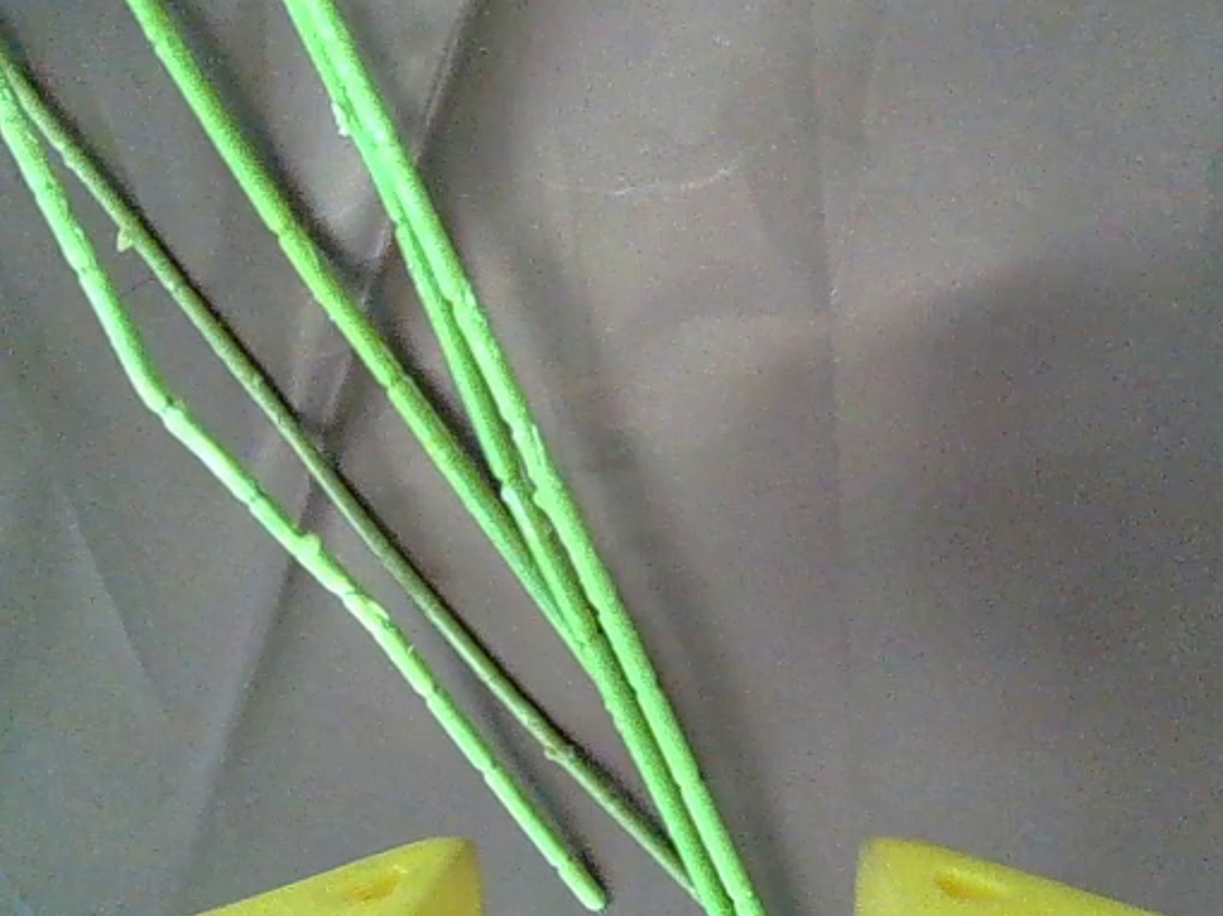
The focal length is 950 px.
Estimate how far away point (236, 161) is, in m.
0.184
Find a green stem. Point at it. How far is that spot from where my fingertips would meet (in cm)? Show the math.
Where the fingertips would meet: pixel (668, 884), depth ≈ 9.3 cm
Green stem: pixel (77, 159), depth ≈ 20.1 cm
Forward = object depth − fingertip depth = 20.1 − 9.3 = 10.8 cm
Right of the fingertips ≈ -12.6 cm
Down from the fingertips ≈ -11.5 cm
Total distance = √(forward² + right² + down²) = √(10.8² + (-12.6)² + (-11.5)²) = 20.2 cm
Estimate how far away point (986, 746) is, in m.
0.174
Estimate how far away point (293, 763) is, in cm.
24.6
